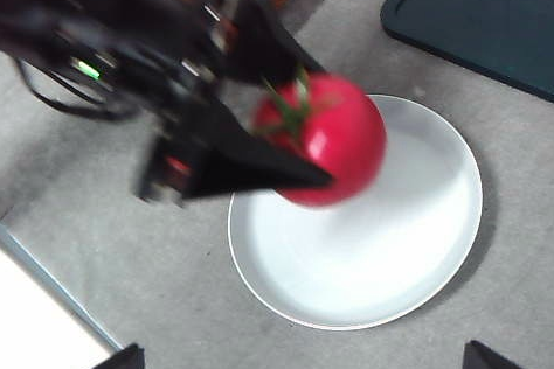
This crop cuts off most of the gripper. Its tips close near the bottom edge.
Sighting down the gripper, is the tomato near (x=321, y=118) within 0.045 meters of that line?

Yes

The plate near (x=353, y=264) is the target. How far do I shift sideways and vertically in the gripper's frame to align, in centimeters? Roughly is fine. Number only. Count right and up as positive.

+4, -8

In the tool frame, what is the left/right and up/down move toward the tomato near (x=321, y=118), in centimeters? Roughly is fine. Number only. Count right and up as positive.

+1, +3

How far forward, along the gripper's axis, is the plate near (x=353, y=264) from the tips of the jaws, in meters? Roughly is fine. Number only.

0.24

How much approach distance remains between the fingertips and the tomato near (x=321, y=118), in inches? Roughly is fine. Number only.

7

